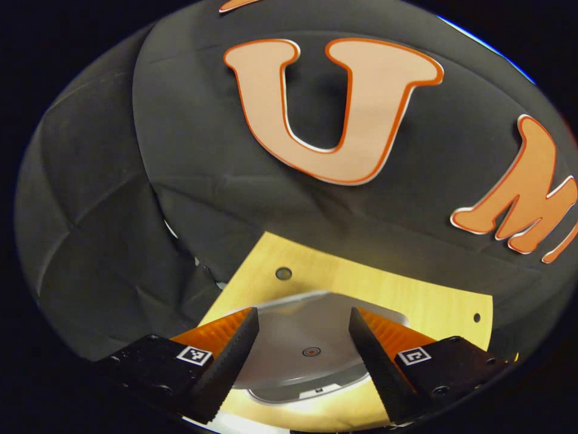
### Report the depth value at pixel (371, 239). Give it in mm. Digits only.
501

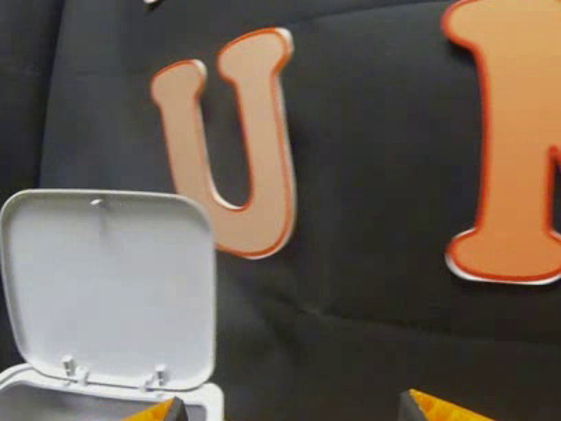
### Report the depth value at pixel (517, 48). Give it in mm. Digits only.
346

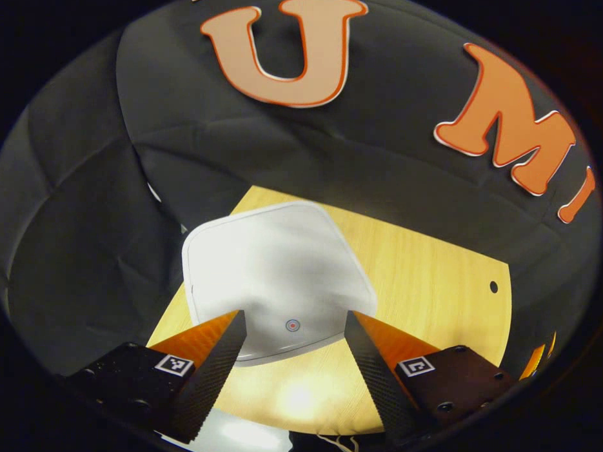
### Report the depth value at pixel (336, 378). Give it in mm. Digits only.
361

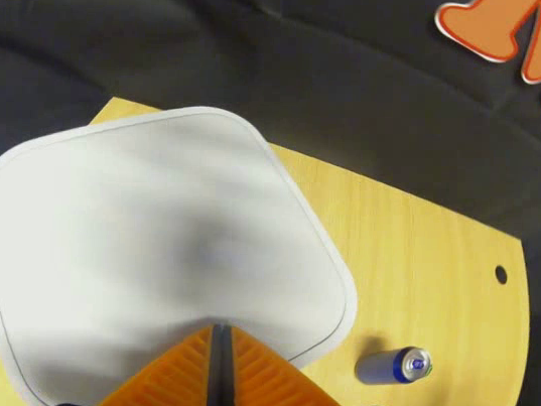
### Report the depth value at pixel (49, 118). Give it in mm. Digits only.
597

